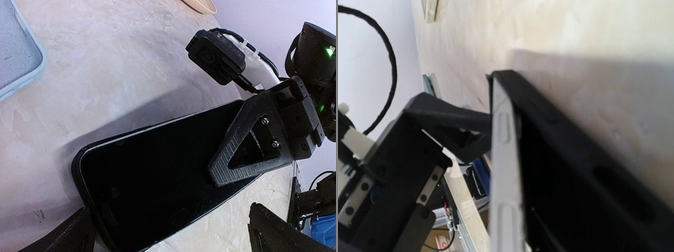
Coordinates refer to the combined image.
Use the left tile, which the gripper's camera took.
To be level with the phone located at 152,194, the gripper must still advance 1.4 cm.
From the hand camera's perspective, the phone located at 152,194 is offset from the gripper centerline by 0.5 cm up.
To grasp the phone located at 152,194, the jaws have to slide left.
